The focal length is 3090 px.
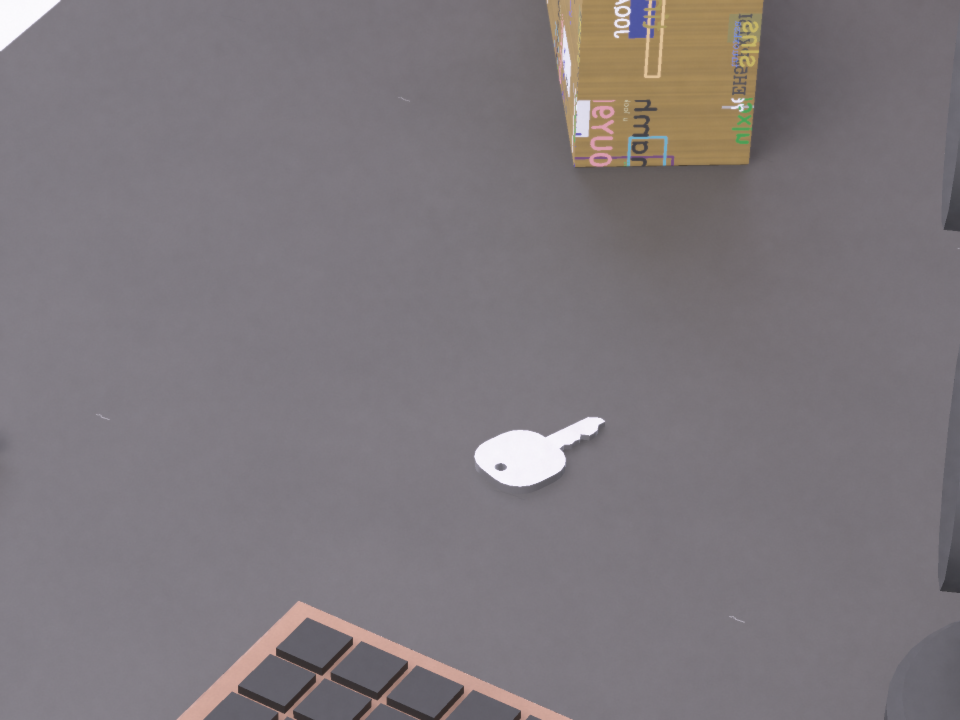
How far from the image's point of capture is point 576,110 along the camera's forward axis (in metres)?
1.120

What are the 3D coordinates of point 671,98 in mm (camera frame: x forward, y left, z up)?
(1119, -69, 95)

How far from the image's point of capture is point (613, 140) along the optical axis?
1.128m

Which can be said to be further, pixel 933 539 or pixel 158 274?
pixel 158 274

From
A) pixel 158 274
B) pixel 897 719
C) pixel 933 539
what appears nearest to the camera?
pixel 897 719

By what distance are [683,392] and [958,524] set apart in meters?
0.258

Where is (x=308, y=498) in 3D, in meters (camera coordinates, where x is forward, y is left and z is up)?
(0.976, 0.054, -0.044)

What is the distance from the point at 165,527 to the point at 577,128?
0.249 m

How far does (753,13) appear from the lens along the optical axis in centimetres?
110.0

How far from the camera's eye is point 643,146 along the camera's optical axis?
1130mm

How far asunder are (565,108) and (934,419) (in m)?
0.218

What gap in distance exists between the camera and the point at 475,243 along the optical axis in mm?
1093

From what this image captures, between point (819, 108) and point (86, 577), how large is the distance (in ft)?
1.229

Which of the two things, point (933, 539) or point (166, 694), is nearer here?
point (166, 694)

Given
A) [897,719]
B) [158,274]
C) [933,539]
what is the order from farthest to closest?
[158,274], [933,539], [897,719]

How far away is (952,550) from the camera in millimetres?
780

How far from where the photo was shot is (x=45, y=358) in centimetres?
103.2

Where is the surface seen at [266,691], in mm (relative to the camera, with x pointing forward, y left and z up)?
(879, 61, -94)

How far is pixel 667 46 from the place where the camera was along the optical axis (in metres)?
1.106

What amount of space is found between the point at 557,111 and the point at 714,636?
299mm

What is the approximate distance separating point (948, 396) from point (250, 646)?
25.9 cm

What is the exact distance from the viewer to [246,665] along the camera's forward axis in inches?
35.11

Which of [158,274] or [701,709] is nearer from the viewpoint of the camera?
[701,709]
